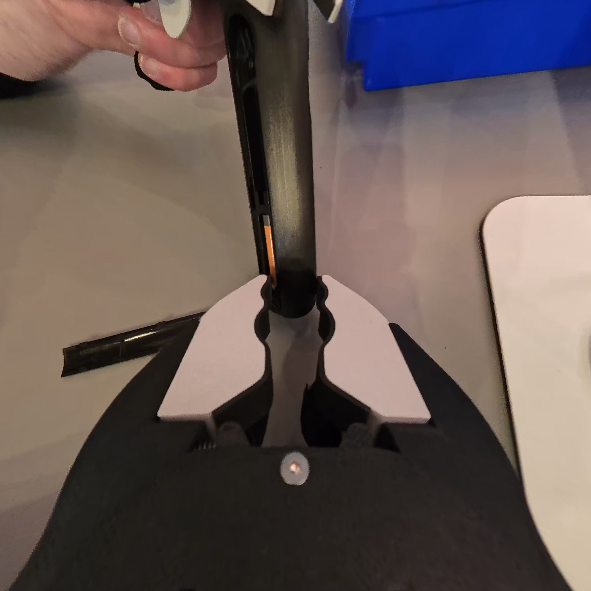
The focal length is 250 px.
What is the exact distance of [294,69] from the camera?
94 millimetres

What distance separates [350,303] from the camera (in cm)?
10.5

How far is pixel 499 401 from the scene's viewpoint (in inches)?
5.48

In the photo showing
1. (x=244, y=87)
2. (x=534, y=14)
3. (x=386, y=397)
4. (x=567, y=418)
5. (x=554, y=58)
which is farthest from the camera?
(x=554, y=58)

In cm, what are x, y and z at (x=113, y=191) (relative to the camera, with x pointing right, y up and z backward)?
(-15.3, 8.7, -20.9)

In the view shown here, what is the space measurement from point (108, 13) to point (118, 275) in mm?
155

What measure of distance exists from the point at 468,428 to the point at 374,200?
0.525 feet

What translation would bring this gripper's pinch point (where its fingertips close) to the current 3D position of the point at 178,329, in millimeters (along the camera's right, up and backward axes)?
(-80, -32, -25)

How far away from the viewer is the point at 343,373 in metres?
0.07

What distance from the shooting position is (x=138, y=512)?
4.3 centimetres

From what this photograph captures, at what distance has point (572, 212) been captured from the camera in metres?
0.16

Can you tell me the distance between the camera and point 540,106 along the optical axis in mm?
189

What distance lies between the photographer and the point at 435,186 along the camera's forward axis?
0.18 m

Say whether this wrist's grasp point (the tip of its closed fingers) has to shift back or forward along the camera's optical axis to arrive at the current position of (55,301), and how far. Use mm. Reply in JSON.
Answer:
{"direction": "forward", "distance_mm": 41}

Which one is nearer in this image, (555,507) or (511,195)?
(555,507)

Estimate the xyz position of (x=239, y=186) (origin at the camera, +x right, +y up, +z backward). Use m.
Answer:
(-0.044, 0.086, -0.197)

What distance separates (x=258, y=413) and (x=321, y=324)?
46 millimetres

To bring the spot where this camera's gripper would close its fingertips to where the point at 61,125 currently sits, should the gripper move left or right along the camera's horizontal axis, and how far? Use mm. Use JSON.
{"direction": "left", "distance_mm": 223}

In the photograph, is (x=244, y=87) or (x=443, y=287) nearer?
(x=244, y=87)

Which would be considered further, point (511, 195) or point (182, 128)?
point (182, 128)

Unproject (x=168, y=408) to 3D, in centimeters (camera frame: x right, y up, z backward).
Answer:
(-3.3, -2.9, -6.4)

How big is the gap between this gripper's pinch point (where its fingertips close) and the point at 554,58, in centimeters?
26.1

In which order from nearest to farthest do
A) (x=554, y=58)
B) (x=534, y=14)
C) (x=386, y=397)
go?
1. (x=386, y=397)
2. (x=534, y=14)
3. (x=554, y=58)

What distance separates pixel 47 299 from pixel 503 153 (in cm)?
35.6

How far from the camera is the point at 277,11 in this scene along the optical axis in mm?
84

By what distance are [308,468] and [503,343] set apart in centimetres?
15.0

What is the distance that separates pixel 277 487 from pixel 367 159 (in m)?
0.21
